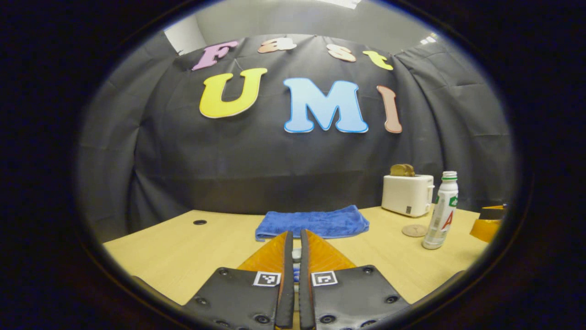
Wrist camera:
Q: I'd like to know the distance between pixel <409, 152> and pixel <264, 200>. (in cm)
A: 79.0 centimetres
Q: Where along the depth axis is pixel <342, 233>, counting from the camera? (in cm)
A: 37.9 centimetres
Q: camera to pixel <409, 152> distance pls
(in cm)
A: 61.2 centimetres
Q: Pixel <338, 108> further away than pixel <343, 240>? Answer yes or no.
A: Yes
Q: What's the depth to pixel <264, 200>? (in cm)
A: 59.3 centimetres
